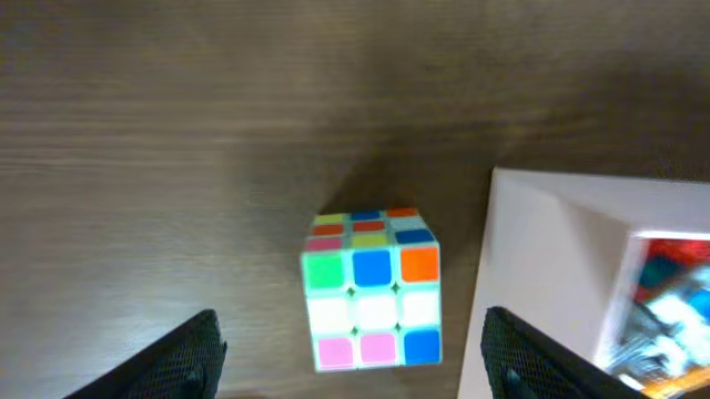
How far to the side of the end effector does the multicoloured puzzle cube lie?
It comes to 0.007 meters to the right.
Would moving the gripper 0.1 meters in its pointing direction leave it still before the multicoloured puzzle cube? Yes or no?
no
